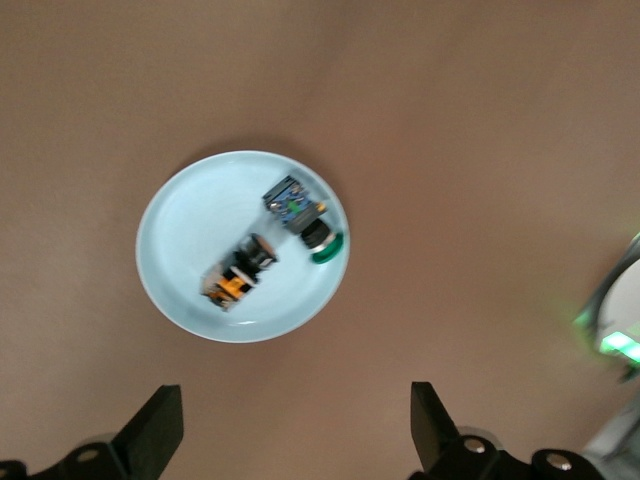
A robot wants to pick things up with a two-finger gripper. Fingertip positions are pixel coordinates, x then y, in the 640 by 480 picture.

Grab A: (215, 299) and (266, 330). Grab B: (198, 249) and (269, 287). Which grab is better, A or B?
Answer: B

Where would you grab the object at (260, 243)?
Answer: [[216, 243], [262, 283]]

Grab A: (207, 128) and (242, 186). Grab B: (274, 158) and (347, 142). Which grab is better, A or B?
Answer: A

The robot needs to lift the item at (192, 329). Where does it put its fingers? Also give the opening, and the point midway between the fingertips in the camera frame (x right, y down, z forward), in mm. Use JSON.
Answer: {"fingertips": [[286, 241], [353, 225]], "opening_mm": 67, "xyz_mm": [-2, -10, 372]}

